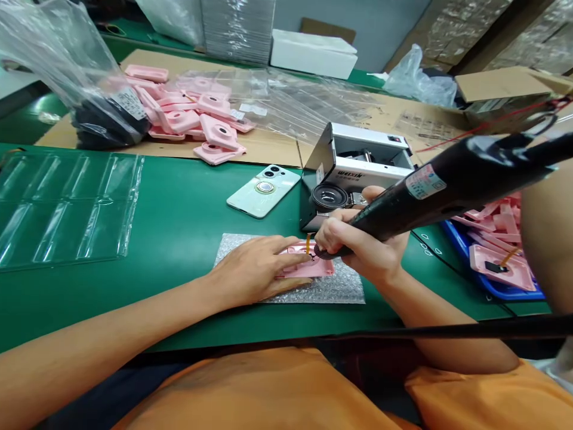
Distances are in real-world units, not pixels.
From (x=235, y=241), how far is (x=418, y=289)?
242mm

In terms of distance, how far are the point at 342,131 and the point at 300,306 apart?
0.331 metres

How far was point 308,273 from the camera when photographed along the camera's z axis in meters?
0.269

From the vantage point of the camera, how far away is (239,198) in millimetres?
332

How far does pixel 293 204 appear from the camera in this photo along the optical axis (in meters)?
0.360

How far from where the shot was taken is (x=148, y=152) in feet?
1.201

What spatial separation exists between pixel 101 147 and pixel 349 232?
1.584 feet

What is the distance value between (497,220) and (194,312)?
22.07 inches

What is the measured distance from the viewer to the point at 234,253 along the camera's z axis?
0.237 metres

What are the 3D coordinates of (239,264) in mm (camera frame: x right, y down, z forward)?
(-56, 78, 215)

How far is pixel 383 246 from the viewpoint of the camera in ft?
0.494

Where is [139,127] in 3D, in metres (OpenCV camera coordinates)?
(-0.277, -0.218, 0.344)

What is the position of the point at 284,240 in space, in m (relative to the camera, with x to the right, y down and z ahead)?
(-0.004, 0.049, 0.263)

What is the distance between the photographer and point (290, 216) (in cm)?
34.4

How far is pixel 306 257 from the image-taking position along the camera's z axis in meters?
0.266

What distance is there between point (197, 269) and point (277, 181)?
0.813 ft

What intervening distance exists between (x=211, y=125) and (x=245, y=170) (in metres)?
0.120

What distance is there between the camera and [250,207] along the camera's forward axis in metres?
0.325
